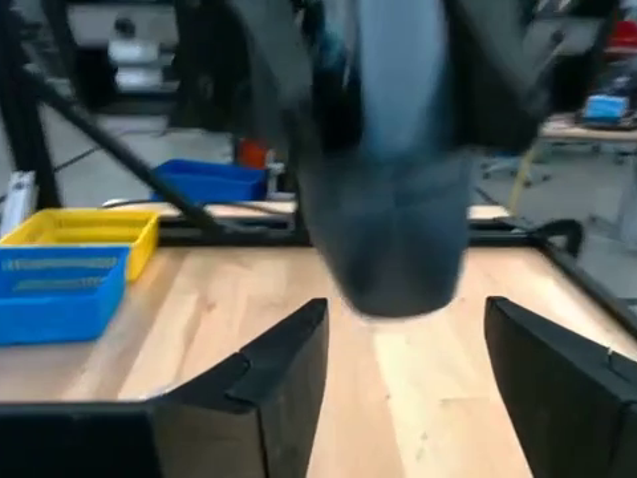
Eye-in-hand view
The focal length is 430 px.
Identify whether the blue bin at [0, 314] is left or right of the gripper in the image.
Left.
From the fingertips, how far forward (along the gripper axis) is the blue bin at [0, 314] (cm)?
24.4 centimeters.
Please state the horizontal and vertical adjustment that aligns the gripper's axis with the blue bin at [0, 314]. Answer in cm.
34.4 centimeters to the left, 14.2 centimeters down.
